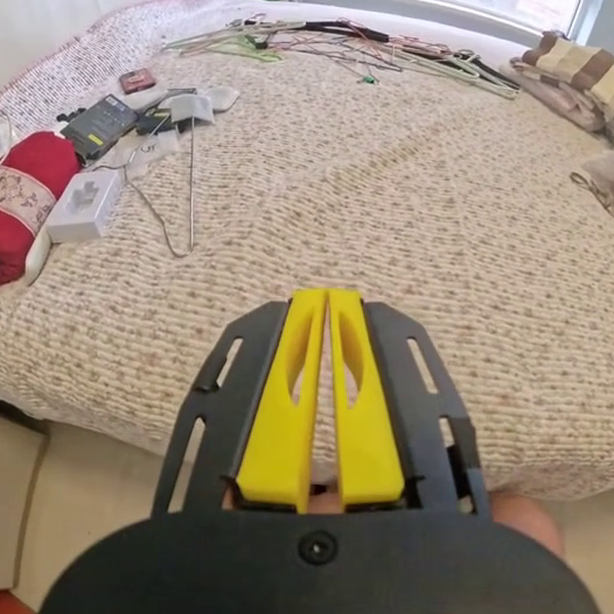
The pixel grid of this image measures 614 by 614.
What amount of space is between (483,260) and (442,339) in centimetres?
14.6

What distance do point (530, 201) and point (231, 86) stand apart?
27.56 inches

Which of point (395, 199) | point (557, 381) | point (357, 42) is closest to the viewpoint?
point (557, 381)

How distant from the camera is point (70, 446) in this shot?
751 mm

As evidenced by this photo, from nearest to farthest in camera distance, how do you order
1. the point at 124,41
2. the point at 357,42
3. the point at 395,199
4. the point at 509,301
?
the point at 509,301 → the point at 395,199 → the point at 124,41 → the point at 357,42

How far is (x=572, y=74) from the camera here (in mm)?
597

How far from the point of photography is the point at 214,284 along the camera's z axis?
35.9cm

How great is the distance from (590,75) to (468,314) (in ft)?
3.093

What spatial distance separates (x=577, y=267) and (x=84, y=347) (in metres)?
0.679

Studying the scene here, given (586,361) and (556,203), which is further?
(556,203)

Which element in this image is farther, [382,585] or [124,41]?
[124,41]

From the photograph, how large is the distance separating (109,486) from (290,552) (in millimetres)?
945

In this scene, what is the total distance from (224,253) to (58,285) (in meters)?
0.232

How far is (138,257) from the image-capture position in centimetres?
38.3

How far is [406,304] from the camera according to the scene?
36.8 centimetres

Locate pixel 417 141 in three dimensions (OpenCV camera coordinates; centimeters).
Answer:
(20.4, -30.9, 54.6)

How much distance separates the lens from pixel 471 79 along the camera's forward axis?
750 mm

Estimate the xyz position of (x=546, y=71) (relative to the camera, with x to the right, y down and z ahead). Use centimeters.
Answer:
(70.6, -69.8, 65.6)

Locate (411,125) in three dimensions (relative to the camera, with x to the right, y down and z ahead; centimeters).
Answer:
(20.5, -36.1, 57.4)

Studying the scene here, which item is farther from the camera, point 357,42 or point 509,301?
point 357,42

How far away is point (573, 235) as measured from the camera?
43.5cm

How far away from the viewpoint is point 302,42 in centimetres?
85.7

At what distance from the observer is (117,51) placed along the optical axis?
2.357 feet
